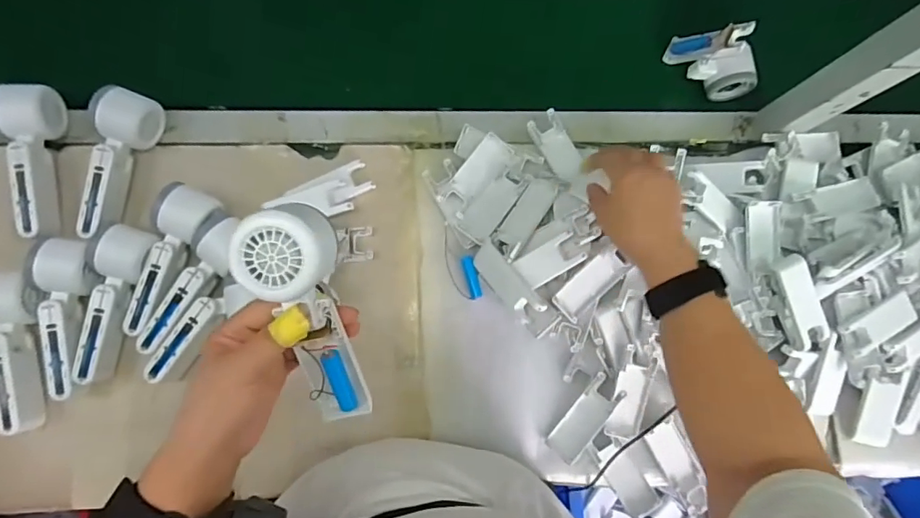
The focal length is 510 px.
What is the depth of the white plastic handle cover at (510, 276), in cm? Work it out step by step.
Edge pixels: (482, 243), (542, 311)
Actual size: about 10.5 cm
Size in the image = sqrt((542 - 482)^2 + (311 - 243)^2) = 91 px
Depth = focal length * actual size / size in the image = 510 * 10.5 / 91 = 58.8 cm
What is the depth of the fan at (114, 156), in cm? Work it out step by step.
Edge pixels: (109, 85), (92, 237)
Actual size: about 17.1 cm
Size in the image = sqrt((109 - 92)^2 + (237 - 85)^2) = 153 px
Depth = focal length * actual size / size in the image = 510 * 17.1 / 153 = 57.0 cm
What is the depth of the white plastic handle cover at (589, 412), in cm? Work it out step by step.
Edge pixels: (603, 378), (548, 446)
Actual size: about 10.2 cm
Size in the image = sqrt((603 - 548)^2 + (446 - 378)^2) = 87 px
Depth = focal length * actual size / size in the image = 510 * 10.2 / 87 = 59.8 cm
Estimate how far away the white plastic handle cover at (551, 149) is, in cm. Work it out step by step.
Edge pixels: (532, 120), (569, 182)
Actual size: about 8.9 cm
Size in the image = sqrt((569 - 532)^2 + (182 - 120)^2) = 72 px
Depth = focal length * actual size / size in the image = 510 * 8.9 / 72 = 63.0 cm
